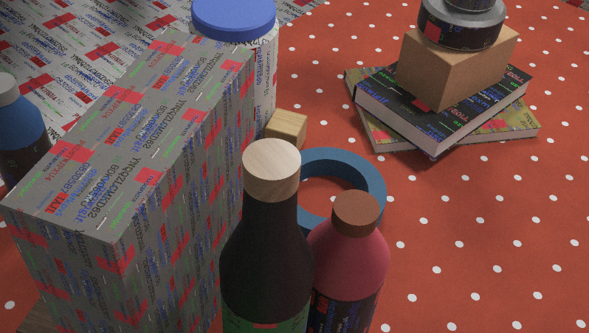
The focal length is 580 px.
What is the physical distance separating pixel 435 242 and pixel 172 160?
32.3 cm

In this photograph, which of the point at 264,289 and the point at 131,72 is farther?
the point at 131,72

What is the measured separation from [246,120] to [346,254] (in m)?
0.12

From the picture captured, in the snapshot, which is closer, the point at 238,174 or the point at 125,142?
the point at 125,142

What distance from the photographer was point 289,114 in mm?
616

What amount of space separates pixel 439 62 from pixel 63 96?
1.29 m

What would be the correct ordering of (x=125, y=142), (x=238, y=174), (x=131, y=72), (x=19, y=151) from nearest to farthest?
1. (x=125, y=142)
2. (x=131, y=72)
3. (x=238, y=174)
4. (x=19, y=151)

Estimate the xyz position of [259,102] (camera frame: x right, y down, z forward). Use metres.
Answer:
(-0.035, -0.064, 0.586)

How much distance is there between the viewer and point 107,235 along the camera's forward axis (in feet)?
0.90

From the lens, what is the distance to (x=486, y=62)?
61.6 cm

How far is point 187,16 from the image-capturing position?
6.291 feet

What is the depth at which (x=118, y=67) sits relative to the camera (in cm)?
171.2

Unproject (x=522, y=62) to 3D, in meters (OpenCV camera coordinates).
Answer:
(0.298, -0.137, 0.767)

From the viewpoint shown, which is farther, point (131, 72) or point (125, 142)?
point (131, 72)

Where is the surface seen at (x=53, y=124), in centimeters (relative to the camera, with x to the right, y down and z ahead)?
(-63.3, -11.0, 152.9)

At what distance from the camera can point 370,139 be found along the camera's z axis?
646mm

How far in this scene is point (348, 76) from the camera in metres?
0.70

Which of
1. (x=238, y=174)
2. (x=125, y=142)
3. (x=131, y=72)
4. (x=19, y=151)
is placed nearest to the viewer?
(x=125, y=142)

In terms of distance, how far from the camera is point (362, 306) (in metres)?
0.41

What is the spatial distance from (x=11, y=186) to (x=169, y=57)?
25.6 cm

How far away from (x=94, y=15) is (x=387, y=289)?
1.67m

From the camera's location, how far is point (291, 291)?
13.51 inches

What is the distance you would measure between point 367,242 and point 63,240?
18.6 cm
